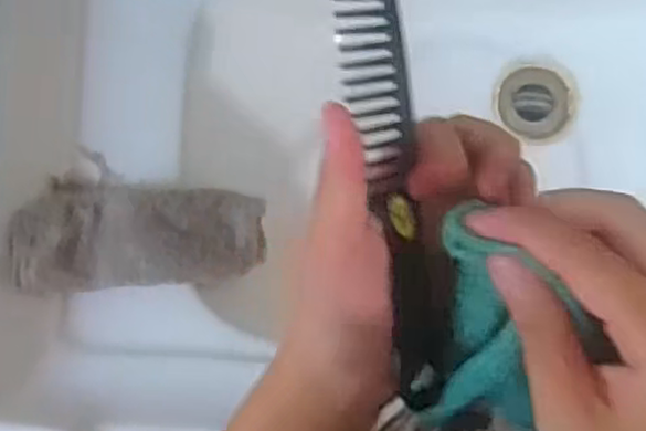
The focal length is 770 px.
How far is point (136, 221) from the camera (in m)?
0.54
